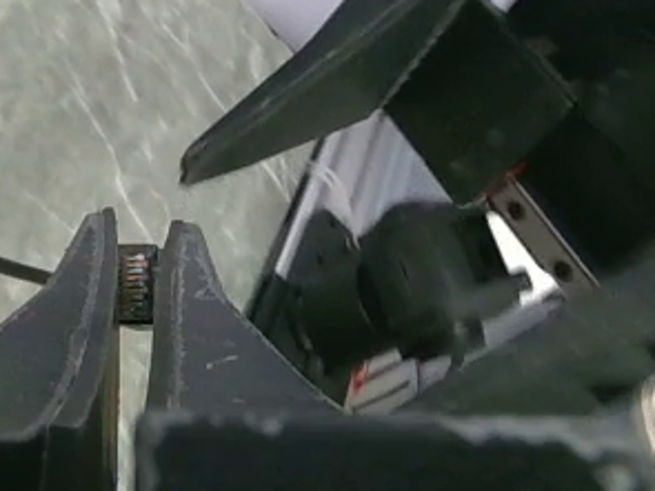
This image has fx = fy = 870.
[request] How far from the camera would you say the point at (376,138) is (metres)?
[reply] About 0.777 m
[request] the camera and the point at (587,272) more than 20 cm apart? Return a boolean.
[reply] True
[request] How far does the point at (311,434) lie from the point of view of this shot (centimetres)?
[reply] About 3.5 cm
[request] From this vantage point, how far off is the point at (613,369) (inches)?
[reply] About 7.6 in
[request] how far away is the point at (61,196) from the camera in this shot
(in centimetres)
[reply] About 49.2 cm
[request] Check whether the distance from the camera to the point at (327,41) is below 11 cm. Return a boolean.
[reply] False
